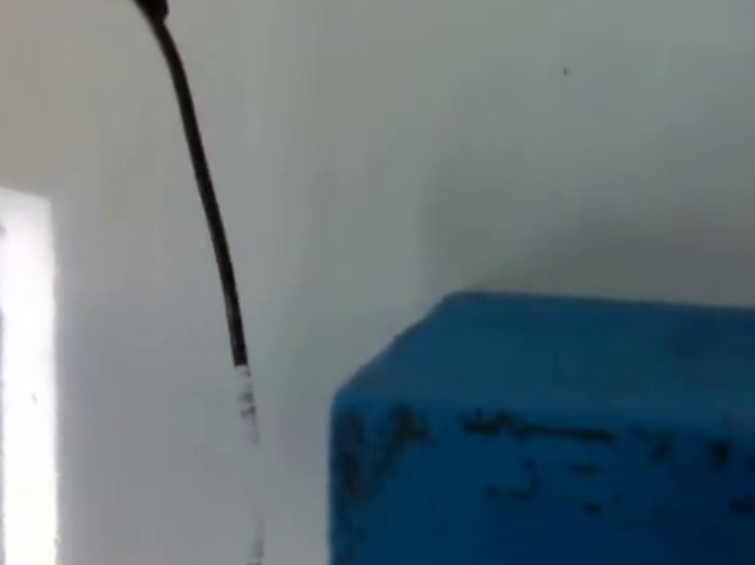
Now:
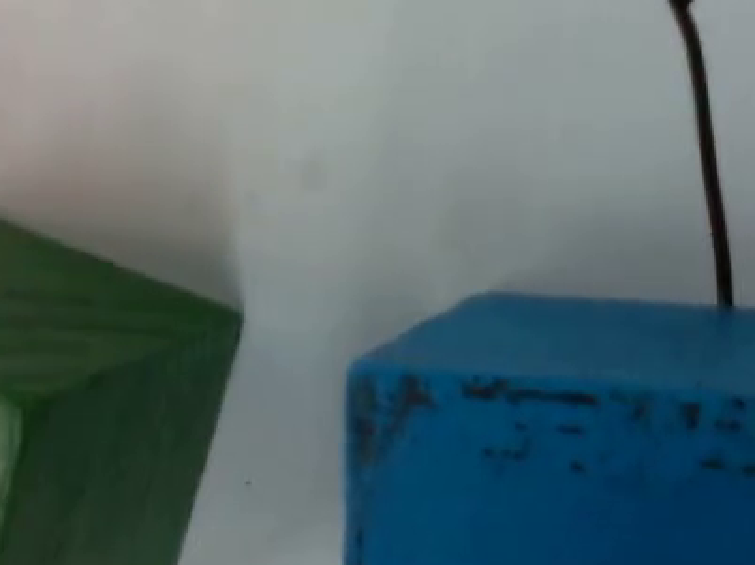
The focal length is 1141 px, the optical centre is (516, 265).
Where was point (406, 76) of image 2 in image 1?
out of view
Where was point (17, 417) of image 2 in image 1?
out of view
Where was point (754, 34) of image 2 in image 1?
[233, 46]
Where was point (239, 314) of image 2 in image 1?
out of view
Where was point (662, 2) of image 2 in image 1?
[145, 16]
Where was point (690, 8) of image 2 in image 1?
[171, 21]
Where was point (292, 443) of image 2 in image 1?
out of view
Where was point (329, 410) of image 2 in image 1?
out of view
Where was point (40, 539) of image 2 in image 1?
out of view
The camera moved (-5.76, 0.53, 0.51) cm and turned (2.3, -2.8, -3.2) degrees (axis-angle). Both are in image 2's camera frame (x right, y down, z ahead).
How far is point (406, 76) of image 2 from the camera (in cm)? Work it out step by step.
Match in image 1: out of view, so can't triangulate
Depth ≈ 15.6 cm
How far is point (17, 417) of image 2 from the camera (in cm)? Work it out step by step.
Match in image 1: out of view, so can't triangulate
Depth ≈ 11.9 cm
